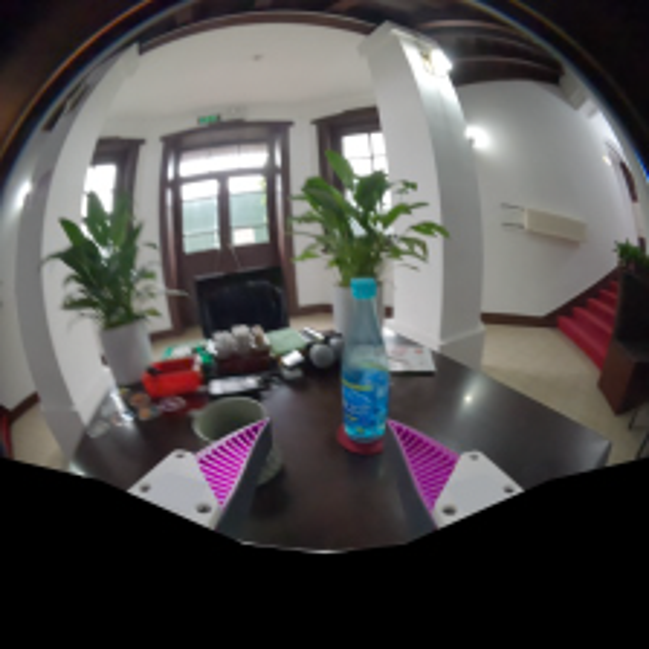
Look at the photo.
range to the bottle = 0.28 m.
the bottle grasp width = 0.05 m.
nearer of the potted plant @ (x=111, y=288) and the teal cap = The teal cap.
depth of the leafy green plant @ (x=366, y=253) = 0.67 m.
